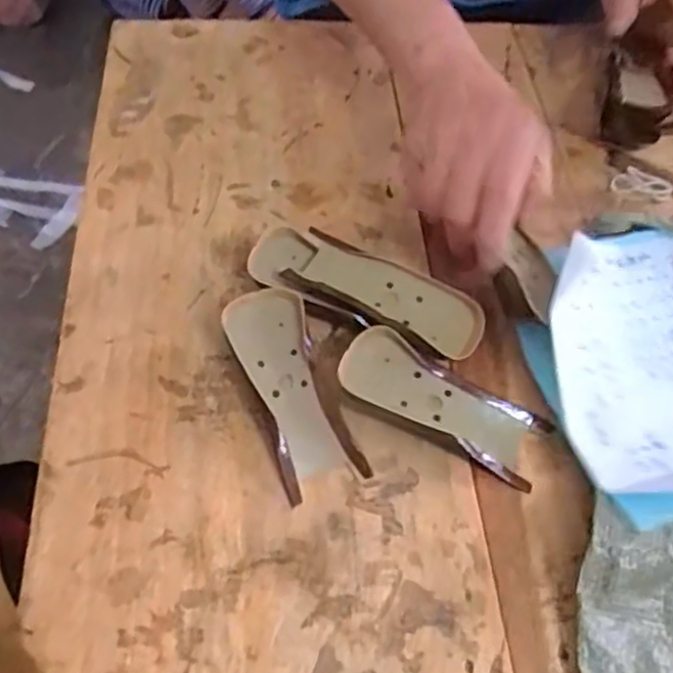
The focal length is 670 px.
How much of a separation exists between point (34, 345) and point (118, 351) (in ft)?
2.959

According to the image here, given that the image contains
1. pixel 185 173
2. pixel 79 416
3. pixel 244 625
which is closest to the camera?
pixel 244 625

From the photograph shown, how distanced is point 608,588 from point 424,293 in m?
0.191

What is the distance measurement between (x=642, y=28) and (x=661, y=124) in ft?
0.399

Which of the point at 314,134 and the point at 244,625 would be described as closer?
the point at 244,625

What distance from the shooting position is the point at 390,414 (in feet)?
1.222

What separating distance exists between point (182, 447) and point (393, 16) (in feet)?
1.151

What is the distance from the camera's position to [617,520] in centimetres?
33.5

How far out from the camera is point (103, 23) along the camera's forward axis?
1529 mm

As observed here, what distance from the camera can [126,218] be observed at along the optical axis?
44.7 centimetres

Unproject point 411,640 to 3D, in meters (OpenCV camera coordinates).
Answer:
(0.037, 0.149, 0.326)

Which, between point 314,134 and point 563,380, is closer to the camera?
point 563,380

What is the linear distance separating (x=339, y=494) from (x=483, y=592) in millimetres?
89

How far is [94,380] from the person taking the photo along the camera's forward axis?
0.385 metres

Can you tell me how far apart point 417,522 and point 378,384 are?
78 mm

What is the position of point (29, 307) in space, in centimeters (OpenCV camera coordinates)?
(-56.8, -5.4, 123.5)

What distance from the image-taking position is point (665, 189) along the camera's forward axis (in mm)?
513

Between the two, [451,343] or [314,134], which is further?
[314,134]

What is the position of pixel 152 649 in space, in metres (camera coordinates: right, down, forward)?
(-0.087, 0.148, 0.316)

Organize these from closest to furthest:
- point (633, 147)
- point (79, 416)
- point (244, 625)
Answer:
point (244, 625)
point (79, 416)
point (633, 147)

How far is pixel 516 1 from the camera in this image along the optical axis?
2.615ft

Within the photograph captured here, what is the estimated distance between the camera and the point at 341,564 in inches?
13.46

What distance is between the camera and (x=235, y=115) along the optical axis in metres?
0.509
